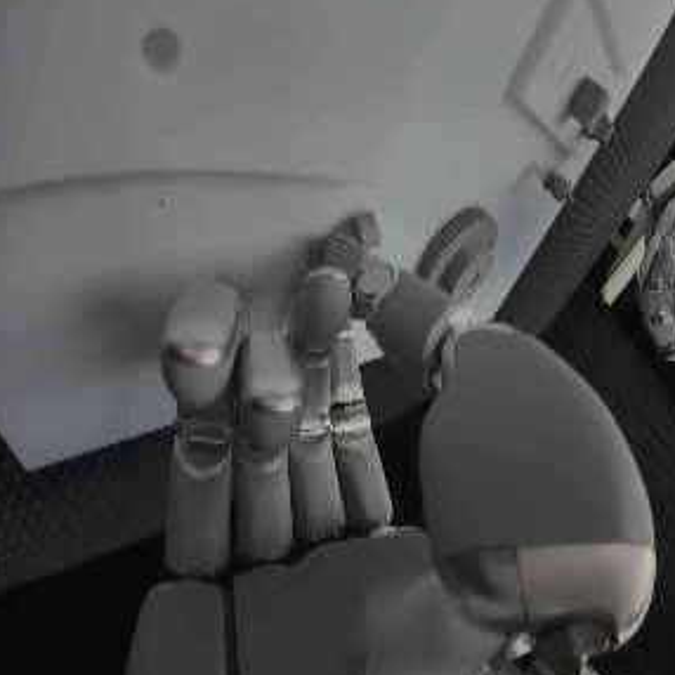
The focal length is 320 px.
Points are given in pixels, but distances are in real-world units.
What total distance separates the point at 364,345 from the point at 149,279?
0.134 meters

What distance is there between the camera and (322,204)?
0.120m

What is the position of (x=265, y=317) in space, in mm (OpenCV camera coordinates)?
(-33, -7, 144)

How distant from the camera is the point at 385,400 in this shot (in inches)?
11.78

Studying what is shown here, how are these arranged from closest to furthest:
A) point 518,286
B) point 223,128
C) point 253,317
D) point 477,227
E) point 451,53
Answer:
point 223,128, point 451,53, point 253,317, point 477,227, point 518,286

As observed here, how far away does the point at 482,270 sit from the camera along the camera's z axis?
0.185 metres

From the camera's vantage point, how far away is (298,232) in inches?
4.86

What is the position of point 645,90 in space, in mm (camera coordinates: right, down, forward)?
(284, -200, 173)

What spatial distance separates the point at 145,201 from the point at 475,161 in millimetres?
148

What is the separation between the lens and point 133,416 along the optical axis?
0.448 ft

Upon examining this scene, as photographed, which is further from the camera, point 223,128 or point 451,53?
point 451,53

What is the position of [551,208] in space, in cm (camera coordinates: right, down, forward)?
(18.8, -9.6, 23.2)

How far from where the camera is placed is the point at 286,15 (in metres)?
0.061

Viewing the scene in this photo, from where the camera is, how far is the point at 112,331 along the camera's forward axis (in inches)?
4.11

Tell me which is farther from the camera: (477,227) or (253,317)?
(477,227)

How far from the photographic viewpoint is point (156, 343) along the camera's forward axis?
12.2cm

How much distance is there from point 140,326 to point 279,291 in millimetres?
59

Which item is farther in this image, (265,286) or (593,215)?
(593,215)

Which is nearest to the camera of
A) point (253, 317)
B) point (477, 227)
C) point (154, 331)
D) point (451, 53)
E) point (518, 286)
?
point (451, 53)

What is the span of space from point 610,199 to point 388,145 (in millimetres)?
416

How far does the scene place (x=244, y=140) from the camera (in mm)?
77

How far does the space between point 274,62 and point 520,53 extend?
0.380 feet

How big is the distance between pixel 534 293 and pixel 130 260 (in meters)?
0.439
